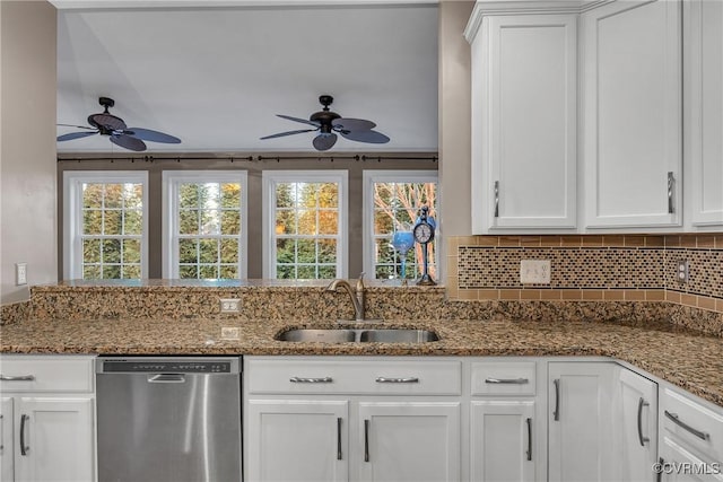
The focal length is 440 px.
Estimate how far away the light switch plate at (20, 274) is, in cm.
205.3
